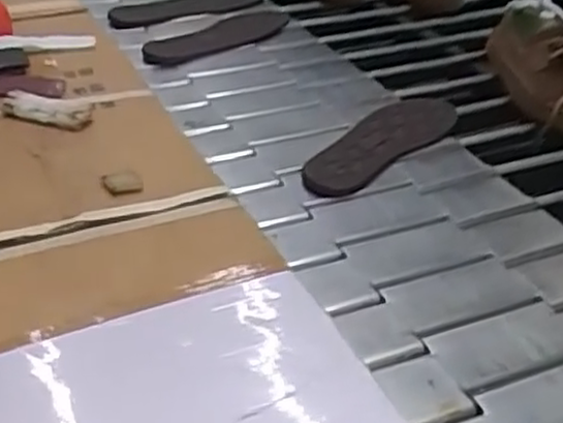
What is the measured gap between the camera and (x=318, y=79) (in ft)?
3.35

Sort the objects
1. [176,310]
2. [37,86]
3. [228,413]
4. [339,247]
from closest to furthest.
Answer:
[228,413] → [176,310] → [339,247] → [37,86]

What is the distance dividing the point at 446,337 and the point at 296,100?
0.43 m

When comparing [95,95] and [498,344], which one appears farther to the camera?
[95,95]

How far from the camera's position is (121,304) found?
573mm

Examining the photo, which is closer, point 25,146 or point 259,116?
point 25,146

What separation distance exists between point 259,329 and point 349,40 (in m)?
0.67

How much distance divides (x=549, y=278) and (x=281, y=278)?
251mm

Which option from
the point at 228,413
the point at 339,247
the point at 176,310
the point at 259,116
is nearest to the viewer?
the point at 228,413

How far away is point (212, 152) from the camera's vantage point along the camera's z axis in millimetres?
842

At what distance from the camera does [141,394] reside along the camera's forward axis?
509 mm

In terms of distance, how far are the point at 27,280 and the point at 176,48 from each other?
54.5cm

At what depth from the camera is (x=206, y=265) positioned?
618mm

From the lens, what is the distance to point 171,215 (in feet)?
2.21

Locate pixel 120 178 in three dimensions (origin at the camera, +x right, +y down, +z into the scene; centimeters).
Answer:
(-15.0, -3.1, 69.7)

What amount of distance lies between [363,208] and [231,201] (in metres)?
0.15

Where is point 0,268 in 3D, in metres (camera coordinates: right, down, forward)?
(-0.229, 0.046, 0.604)

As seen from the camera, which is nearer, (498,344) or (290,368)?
(290,368)

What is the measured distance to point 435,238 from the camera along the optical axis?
0.74 m

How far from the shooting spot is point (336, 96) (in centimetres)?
98.2

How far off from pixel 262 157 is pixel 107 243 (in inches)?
10.39

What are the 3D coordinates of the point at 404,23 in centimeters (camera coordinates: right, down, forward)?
(18.2, -28.1, 115.3)

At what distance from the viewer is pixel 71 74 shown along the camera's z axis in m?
0.89
